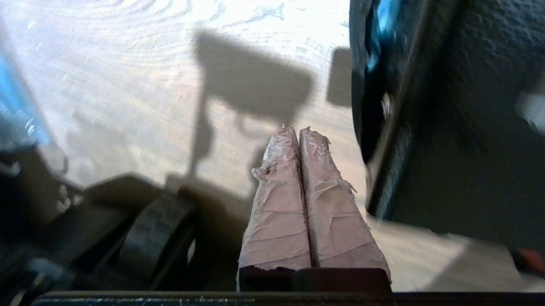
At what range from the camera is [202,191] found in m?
0.460

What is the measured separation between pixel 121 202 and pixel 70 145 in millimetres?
146

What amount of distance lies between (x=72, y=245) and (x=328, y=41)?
479 mm

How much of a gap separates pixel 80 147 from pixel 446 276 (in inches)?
25.60

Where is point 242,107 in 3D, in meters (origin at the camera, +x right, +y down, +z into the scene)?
(-0.039, -0.055, 0.333)

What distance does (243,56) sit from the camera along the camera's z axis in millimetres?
295

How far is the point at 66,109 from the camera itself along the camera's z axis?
0.468m

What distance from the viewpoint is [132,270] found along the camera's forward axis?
358 millimetres

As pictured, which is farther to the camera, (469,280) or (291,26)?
(469,280)

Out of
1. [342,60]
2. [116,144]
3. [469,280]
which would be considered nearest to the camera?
[342,60]

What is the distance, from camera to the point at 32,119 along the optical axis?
464mm

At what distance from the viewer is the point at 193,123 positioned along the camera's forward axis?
38.0cm

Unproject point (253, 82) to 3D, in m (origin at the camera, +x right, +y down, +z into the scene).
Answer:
(-0.023, -0.079, 0.307)

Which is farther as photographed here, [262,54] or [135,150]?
[135,150]

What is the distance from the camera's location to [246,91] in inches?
12.53

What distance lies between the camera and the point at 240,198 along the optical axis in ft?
1.418

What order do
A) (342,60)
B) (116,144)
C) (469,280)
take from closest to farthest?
1. (342,60)
2. (469,280)
3. (116,144)

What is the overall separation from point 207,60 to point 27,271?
0.320 m

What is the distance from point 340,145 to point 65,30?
15.89 inches

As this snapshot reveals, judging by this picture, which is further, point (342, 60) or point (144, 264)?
point (144, 264)

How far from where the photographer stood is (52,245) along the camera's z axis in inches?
16.71

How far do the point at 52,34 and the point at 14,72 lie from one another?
10.4cm

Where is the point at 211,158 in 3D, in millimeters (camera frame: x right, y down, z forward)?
(-93, 10, 406)
